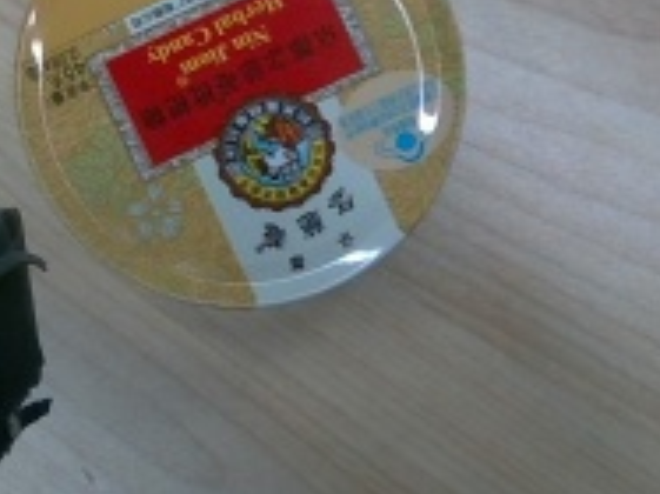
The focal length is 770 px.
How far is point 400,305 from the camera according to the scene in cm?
14.3

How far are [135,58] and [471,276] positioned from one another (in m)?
0.071

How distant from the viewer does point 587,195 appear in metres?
0.143

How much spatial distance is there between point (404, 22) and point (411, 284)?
0.163 ft

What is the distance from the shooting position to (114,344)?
142 mm

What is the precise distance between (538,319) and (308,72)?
0.065m

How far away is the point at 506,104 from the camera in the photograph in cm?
14.1

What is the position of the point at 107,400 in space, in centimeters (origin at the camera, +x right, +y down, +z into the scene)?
(-4.0, 2.8, 14.3)

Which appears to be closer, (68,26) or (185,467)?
(68,26)

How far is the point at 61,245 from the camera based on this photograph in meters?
0.141

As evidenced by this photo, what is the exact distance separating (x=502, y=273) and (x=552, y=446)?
0.034 meters

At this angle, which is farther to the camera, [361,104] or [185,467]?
[185,467]

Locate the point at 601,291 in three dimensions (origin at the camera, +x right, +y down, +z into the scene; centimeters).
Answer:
(5.1, 0.8, 14.5)

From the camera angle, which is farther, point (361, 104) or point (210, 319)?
point (210, 319)

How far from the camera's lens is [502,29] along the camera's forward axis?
0.460 ft

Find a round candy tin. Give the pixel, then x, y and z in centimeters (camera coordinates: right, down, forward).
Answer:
[241, 82], at (-1.3, -2.5, 11.7)

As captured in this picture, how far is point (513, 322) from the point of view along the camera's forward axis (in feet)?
0.474

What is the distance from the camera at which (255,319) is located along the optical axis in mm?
143
